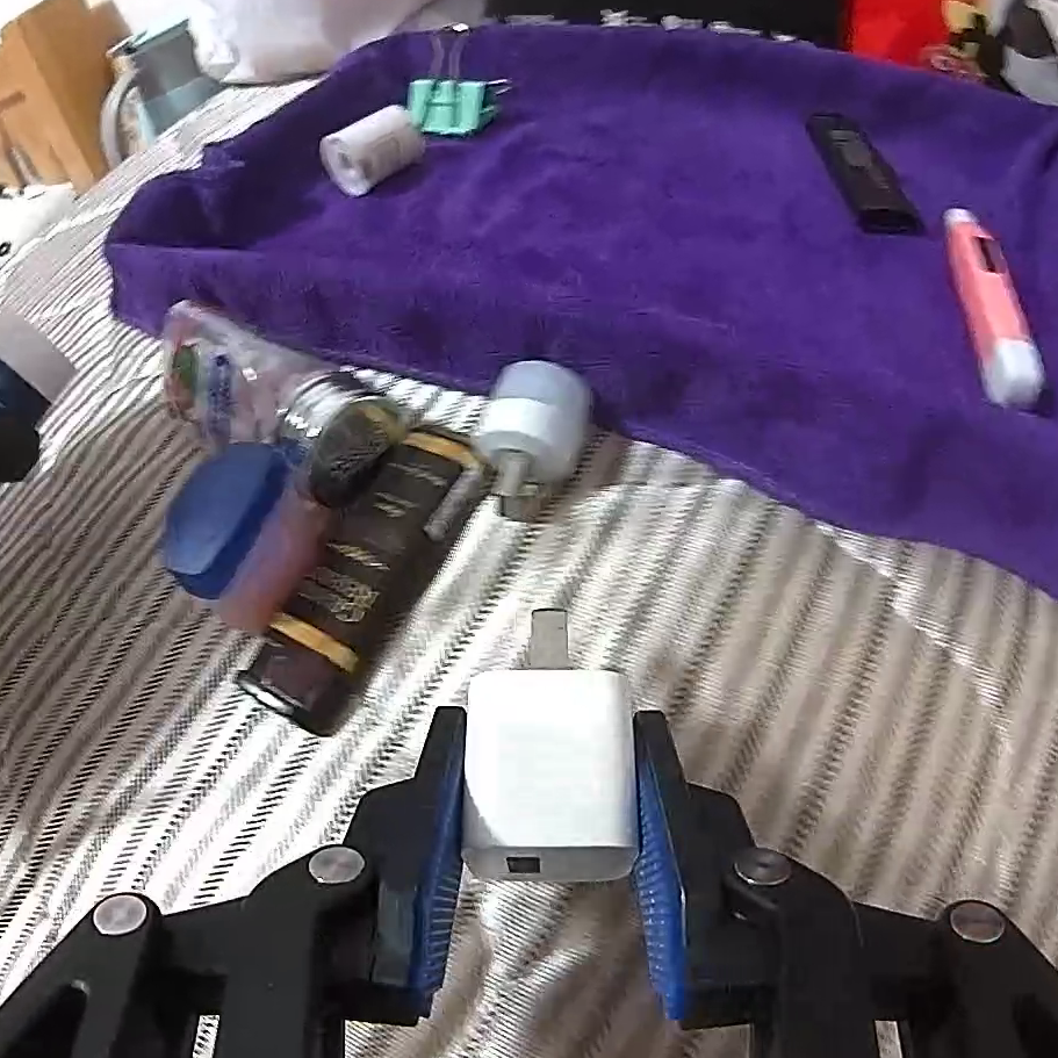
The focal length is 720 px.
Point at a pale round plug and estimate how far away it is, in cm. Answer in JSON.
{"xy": [533, 432], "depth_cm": 15.5}
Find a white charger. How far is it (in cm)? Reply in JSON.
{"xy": [551, 781], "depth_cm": 9.9}
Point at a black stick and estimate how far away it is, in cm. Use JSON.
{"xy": [864, 177], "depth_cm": 20.6}
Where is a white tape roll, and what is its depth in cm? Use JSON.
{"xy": [371, 150], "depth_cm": 24.0}
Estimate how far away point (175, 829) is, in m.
0.133
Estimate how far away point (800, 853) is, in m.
0.116
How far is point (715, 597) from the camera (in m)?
0.148
